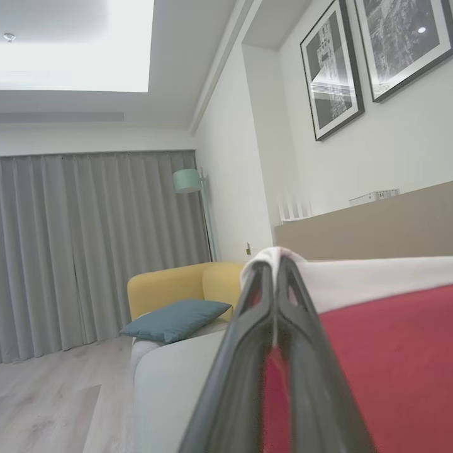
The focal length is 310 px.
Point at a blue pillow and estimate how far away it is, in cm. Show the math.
Pixel: (175, 318)
Edges: (135, 338), (224, 303)
Span in the image = sqrt((224 - 135)**2 + (338 - 303)**2) = 96 px
Actual span ~ 52.9 cm
Distance from the camera = focal length * actual span / span in the image = 310 * 52.9 / 96 = 170.8 cm
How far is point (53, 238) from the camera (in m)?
3.206
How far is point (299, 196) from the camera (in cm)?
216.4
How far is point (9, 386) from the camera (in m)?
2.241
